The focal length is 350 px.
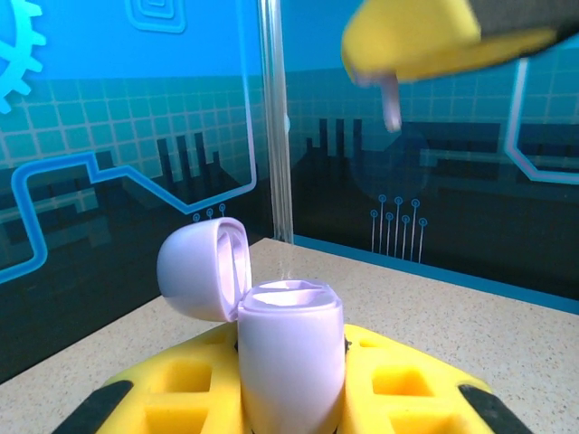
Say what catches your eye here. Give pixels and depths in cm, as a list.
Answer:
- open lilac charging case [288,362]: 5.7 cm

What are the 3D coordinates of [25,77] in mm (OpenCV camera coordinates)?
(-357, -188, 471)

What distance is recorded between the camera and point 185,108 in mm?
679

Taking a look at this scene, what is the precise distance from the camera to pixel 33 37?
472 millimetres

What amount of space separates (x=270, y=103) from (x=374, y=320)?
21.58 inches

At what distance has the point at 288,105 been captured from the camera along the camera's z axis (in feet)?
2.79

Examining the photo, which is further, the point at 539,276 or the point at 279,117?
the point at 279,117

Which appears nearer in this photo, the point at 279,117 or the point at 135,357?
the point at 135,357

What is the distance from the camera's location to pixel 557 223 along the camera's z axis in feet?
1.96

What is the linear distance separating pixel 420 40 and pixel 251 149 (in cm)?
75.7

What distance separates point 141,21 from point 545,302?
0.85 metres

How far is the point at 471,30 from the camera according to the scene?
3.84 inches

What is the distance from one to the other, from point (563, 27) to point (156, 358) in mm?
135

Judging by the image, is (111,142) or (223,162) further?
(223,162)

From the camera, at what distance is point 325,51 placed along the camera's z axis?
75.2cm

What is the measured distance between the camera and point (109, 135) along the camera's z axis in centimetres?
57.2

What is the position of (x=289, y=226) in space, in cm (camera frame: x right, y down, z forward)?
(-0.1, 2.7, 95.1)

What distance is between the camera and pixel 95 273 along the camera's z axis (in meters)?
0.58
